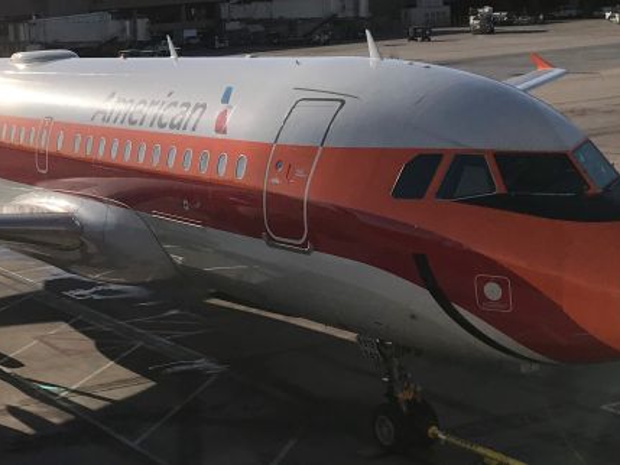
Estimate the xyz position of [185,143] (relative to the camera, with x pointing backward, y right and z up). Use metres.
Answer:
(-13.31, -1.75, 1.25)

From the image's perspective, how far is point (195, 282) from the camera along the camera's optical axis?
1380cm

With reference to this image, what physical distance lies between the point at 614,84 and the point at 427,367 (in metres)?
51.2

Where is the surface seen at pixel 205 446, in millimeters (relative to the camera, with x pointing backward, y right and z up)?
(-12254, -1345, -2774)

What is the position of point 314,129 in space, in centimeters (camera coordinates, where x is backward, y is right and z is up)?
(-1154, 5, 125)

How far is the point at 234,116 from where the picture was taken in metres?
12.8

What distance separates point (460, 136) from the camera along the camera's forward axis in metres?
10.5

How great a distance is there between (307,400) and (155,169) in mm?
4019

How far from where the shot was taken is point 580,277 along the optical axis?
9.45 m

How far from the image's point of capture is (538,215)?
976 centimetres

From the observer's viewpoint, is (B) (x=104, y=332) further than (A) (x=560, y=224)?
Yes

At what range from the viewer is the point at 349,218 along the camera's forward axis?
1074cm

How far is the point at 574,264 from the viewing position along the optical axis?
949 centimetres

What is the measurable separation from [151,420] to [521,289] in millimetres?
5959

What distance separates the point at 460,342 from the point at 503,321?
24.6 inches

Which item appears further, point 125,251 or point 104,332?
point 104,332

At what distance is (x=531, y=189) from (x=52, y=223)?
8.10 metres

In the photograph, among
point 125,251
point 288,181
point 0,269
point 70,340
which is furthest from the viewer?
point 0,269

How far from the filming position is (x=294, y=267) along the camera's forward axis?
11.5m

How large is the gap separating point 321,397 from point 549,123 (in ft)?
18.0

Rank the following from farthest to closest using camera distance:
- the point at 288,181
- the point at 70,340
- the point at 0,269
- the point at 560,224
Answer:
the point at 0,269, the point at 70,340, the point at 288,181, the point at 560,224

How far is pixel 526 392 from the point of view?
1408cm

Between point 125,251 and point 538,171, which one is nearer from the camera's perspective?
point 538,171
